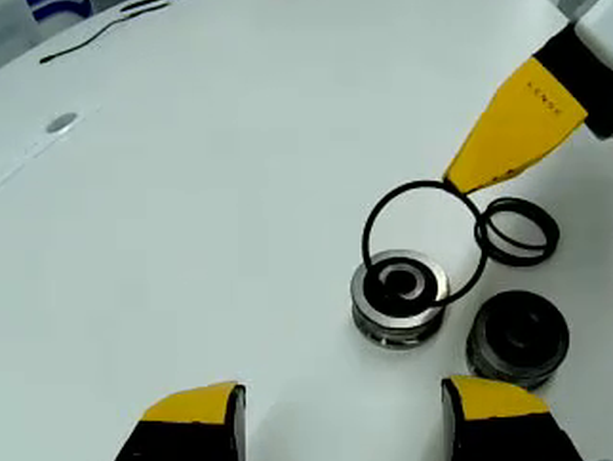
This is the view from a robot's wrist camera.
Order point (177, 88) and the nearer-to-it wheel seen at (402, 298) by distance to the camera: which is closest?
The nearer-to-it wheel seen at (402, 298)

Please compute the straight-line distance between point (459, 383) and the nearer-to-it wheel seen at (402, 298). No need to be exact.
0.06 metres

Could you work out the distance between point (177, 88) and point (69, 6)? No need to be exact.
1.98 metres

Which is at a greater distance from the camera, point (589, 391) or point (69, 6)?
Point (69, 6)

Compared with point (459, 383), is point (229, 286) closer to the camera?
No

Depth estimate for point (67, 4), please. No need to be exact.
1.62 metres

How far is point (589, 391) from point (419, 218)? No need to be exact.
0.13 metres

